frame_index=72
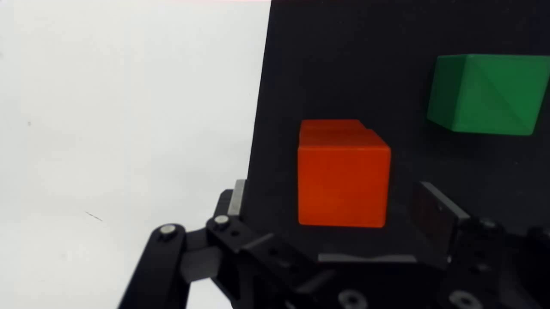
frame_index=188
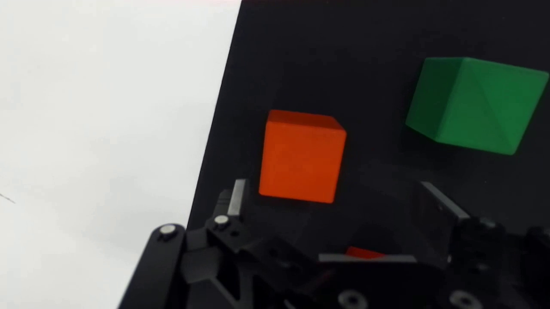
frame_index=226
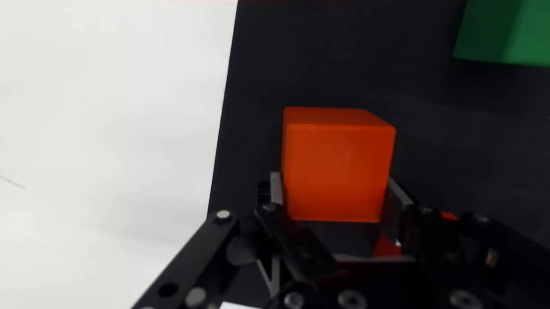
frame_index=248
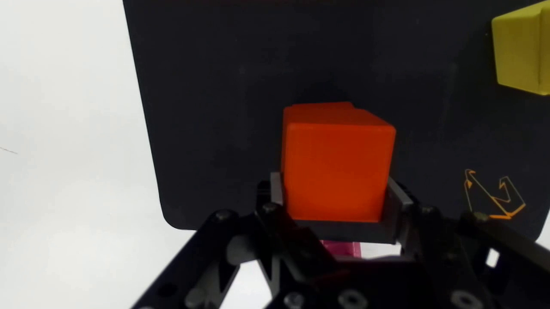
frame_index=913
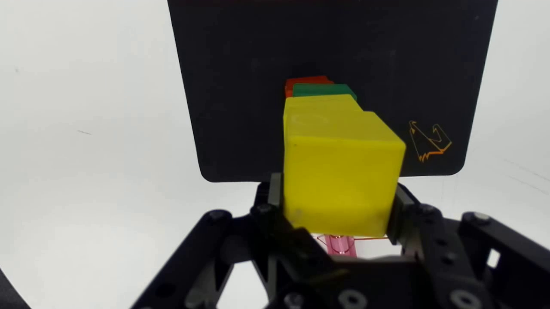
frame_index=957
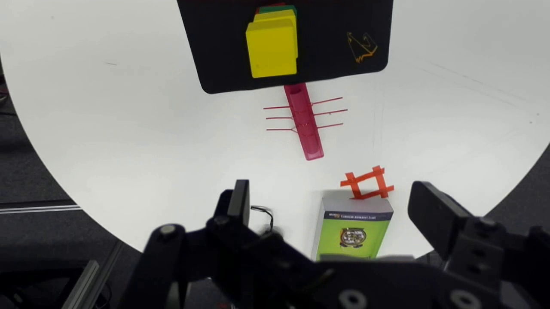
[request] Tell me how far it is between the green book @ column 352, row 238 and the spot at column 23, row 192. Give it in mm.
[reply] 1896
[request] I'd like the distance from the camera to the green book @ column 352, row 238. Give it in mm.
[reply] 780
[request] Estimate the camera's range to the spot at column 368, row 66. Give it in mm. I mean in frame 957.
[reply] 606
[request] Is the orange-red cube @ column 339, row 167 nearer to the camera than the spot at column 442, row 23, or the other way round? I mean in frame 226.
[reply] orange-red cube @ column 339, row 167
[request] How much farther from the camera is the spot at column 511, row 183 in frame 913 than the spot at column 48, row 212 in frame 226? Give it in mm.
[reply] 161
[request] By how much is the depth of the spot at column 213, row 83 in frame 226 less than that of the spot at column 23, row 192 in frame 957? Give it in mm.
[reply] 1549
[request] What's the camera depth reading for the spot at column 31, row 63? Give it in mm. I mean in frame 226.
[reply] 229
